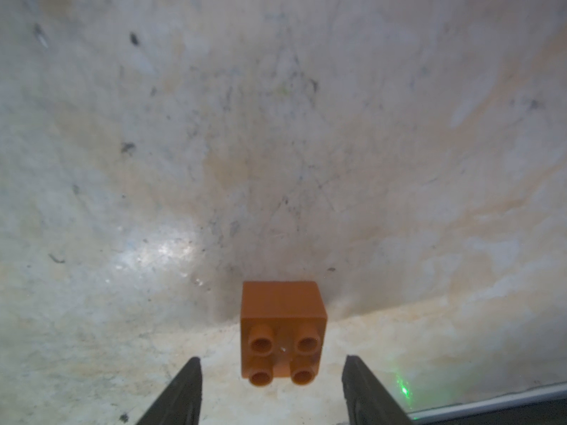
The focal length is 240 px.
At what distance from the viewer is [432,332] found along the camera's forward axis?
118mm

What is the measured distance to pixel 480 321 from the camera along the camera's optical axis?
11.7 centimetres

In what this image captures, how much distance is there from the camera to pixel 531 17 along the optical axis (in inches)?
2.84

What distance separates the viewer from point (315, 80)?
7.3cm

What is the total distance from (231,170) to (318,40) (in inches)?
1.69

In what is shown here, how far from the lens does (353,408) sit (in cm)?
8.0

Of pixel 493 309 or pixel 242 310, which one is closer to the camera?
pixel 242 310

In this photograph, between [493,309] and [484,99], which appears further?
[493,309]

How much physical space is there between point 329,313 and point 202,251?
6.2cm

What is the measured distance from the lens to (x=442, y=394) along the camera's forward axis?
0.139m

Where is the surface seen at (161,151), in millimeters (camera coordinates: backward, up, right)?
(-76, 18, -39)

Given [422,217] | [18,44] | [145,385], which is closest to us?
[18,44]

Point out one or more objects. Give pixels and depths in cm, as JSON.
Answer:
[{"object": "orange-brown brick", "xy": [283, 332], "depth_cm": 8.5}]

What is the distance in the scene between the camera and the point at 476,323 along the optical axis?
4.64 inches

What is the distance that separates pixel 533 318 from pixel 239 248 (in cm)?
14.9

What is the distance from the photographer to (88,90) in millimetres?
68

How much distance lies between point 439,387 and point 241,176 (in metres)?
0.159

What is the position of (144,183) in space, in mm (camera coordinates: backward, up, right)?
(-79, 9, -47)
